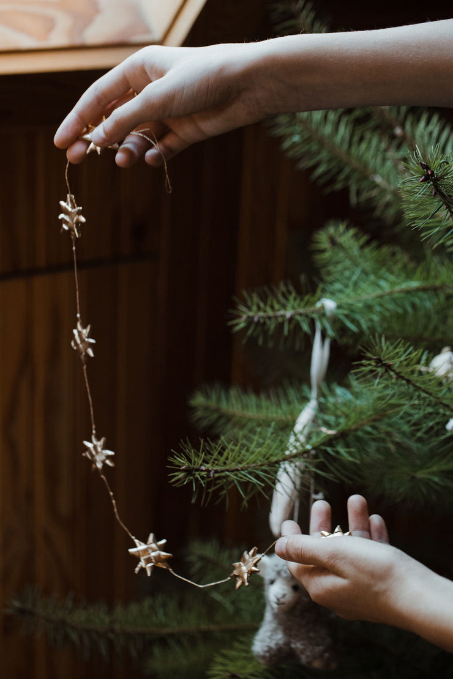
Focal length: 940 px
gripper opening for the plush llama ornament at pixel (291, 622): 60 mm
the eight-pointed star at pixel (150, 554) - width: 29 mm
lens-to-eight-pointed star at pixel (150, 554) distance: 658 mm
the gold star ornament at pixel (70, 216) max extent: 32 mm
the plush llama ornament at pixel (291, 622) tip-to-tip length: 92 mm
the gold star ornament at pixel (70, 216) depth value: 675 mm
